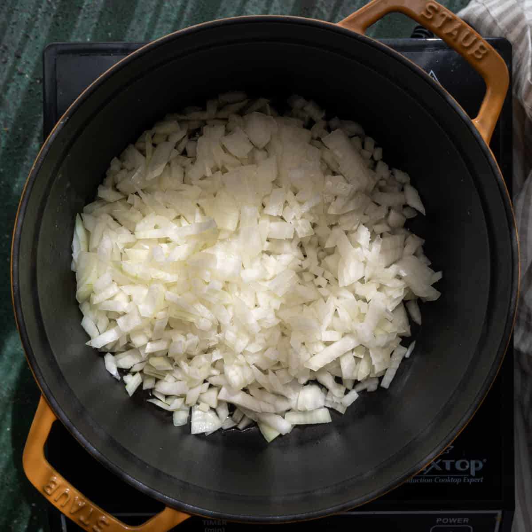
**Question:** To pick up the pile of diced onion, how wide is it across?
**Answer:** About 208 mm

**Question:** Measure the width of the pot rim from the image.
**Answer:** About 257 mm

